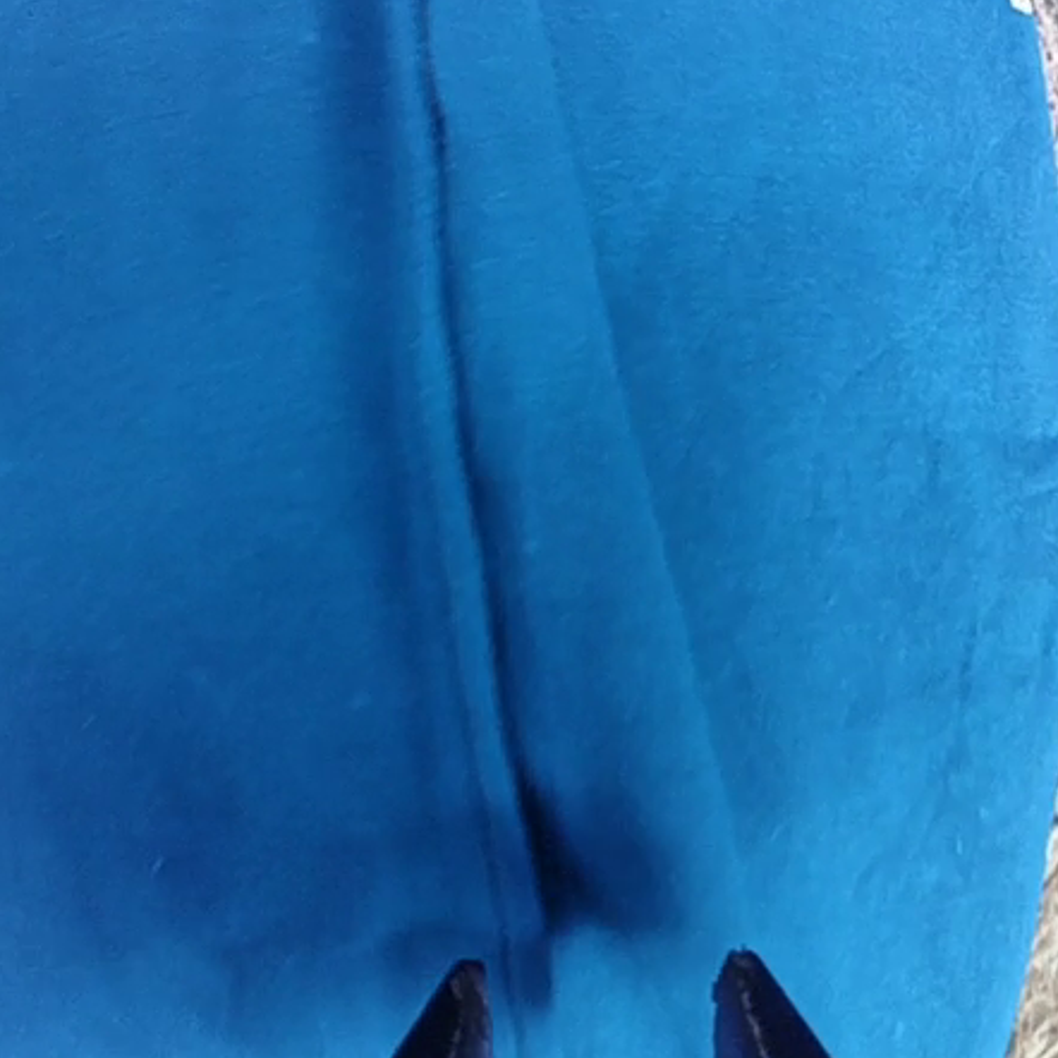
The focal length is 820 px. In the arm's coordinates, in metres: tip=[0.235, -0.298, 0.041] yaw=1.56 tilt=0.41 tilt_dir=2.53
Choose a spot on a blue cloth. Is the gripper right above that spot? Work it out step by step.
Blue cloth: pixel (455, 494)
Going straight down, the gripper lands at: (572, 914)
Error right in the picture ≈ -0.014 m
Error up in the picture ≈ 0.061 m
Picture right, in the arm's axes = (cos(yaw), sin(yaw)) = (cos(1.56), sin(1.56)) = (0.011, 1.000)
Picture up, in the arm's axes = (-sin(yaw), cos(yaw)) = (-1.000, 0.011)
Move = error right · picture right + error up · picture up = -0.014 · (0.011, 1.000) + 0.061 · (-1.000, 0.011) = (-0.061, -0.013) m
Target = tip + move = (0.235, -0.298) + (-0.061, -0.013) = (0.174, -0.311) m
Length of the move = √((-0.061)² + (-0.013)²) = 0.062 m
Lined up (within 0.02 m)? 0.062 ≥ 0.02, so no
